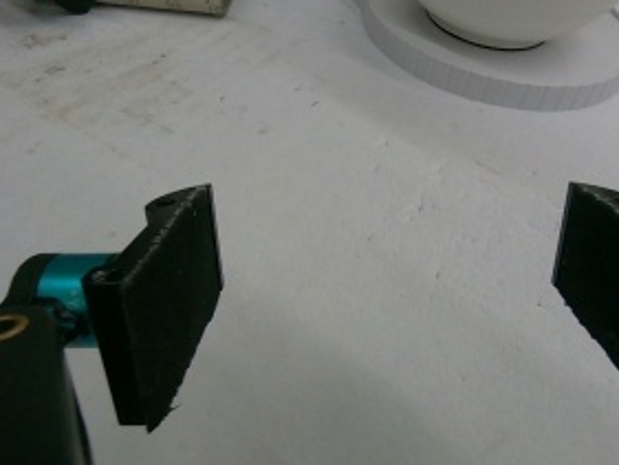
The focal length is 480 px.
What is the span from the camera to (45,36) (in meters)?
0.265

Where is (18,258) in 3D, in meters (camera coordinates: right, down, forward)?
(-0.098, 0.009, 0.170)

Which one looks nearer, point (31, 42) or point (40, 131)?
point (40, 131)

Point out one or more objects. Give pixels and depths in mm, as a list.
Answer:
- white bowl (516, 3): 218 mm

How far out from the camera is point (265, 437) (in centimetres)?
13.4

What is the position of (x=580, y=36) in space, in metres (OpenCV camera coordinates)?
(0.163, -0.118, 0.276)

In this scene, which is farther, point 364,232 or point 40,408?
point 364,232

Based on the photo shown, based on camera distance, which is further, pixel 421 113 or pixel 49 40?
pixel 49 40

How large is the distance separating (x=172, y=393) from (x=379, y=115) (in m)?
0.180

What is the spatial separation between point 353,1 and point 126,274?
0.288 meters

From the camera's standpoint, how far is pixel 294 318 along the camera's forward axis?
0.520ft

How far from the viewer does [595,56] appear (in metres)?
0.262

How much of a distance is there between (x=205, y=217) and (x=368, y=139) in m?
0.129

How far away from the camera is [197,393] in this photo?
0.141 metres

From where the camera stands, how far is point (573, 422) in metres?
0.138

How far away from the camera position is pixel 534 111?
9.57 inches

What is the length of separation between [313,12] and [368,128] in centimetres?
11.8

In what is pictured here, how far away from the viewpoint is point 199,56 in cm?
25.9
